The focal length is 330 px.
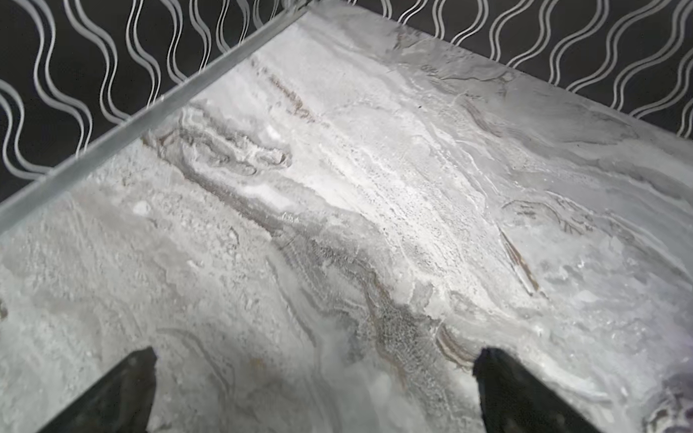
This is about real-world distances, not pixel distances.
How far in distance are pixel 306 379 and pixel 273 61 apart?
285mm

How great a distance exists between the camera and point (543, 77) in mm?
470

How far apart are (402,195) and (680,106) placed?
42.2cm

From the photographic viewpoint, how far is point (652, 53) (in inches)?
16.39

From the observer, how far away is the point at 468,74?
40.6cm

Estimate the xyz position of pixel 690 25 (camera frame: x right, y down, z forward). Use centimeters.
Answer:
(37.9, -19.9, 39.1)

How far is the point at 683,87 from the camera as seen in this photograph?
0.427 meters

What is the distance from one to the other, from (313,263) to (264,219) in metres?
0.044

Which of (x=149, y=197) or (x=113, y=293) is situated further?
(x=149, y=197)

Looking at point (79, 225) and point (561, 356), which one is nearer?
point (79, 225)

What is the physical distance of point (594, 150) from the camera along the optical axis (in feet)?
1.205

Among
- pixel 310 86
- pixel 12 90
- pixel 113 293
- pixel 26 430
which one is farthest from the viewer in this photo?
pixel 310 86

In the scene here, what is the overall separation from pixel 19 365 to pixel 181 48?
0.956 feet

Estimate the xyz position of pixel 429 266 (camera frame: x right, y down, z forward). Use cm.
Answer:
(5.5, 3.1, 23.4)

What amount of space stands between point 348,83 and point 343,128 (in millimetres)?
71

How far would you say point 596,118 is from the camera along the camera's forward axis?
41.1cm

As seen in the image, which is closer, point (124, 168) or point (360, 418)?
point (360, 418)

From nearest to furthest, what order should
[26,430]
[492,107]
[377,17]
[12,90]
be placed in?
1. [26,430]
2. [12,90]
3. [492,107]
4. [377,17]

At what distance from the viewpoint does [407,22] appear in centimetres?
48.3

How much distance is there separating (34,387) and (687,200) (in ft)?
1.699

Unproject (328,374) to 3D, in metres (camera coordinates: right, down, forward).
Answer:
(-0.011, 0.077, 0.179)

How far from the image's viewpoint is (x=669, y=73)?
1.388ft

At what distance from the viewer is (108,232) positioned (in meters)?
0.193
